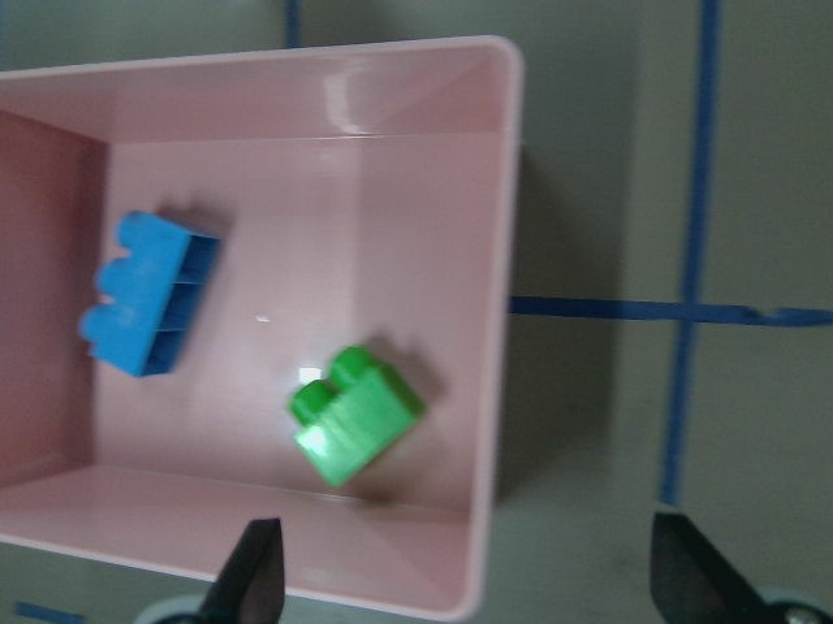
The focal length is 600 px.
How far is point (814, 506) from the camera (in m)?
0.306
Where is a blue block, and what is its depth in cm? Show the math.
Location: (134, 332)
Endpoints: (117, 366), (172, 223)
Apparent size = √((172 − 117)² + (366 − 223)²) = 153 px
Real size ≈ 9.4 cm
Distance from the camera = focal length × real size / apparent size = 600 × 9.4 / 153 = 36.9 cm
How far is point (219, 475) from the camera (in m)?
0.393
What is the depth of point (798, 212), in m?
0.302
